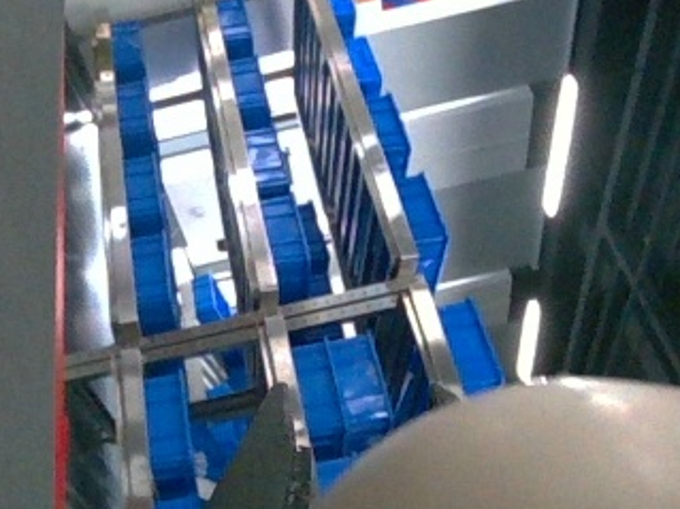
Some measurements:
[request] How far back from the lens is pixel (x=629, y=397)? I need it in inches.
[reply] Approximately 3.4 in.
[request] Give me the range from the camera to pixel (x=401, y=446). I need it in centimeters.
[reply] 9.0 cm from the camera.
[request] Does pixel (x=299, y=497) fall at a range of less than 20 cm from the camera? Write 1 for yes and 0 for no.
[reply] 1
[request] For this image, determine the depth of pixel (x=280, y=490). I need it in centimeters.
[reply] It's 10.2 cm away.
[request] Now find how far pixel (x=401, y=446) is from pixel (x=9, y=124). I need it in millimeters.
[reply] Straight line: 723 mm.
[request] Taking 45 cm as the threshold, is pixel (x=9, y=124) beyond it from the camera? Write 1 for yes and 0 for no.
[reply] 1
